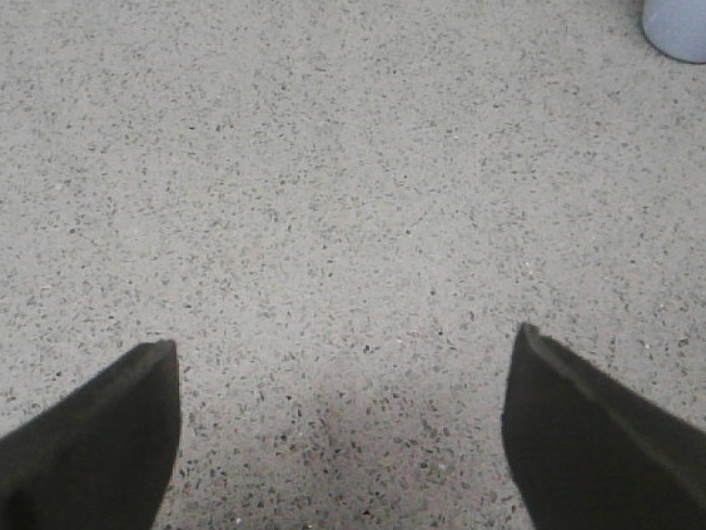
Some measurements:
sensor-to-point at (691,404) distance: 10.3 in.
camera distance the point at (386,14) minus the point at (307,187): 2.2 in.
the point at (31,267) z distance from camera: 11.2 in.
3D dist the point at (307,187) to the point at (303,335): 3.1 in.
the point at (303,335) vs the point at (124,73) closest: The point at (303,335).
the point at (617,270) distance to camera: 11.4 in.
